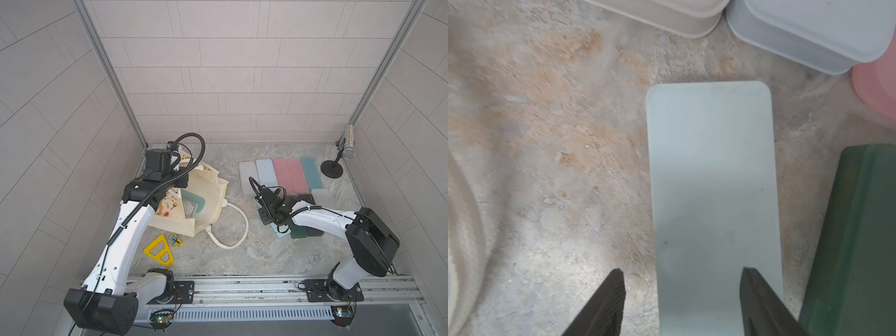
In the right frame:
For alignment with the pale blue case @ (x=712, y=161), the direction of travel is right.
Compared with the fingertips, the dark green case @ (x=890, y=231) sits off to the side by 12 cm to the right.
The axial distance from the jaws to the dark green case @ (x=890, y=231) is 3 cm.
